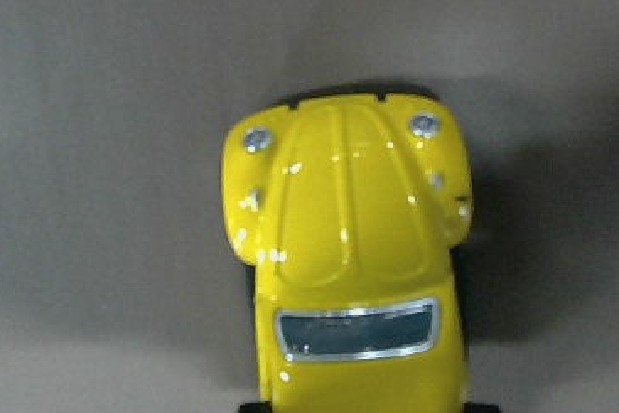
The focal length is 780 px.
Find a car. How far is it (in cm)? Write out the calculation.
Position in the image: (349, 263)
Edge pixels: (254, 339), (461, 320)
Apparent size = √((461 - 254)² + (339 - 320)²) = 208 px
Real size ≈ 4.0 cm
Depth = focal length · real size / apparent size = 780 · 4.0 / 208 = 15.0 cm
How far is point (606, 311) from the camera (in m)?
0.175
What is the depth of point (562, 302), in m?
0.175
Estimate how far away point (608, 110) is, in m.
0.162
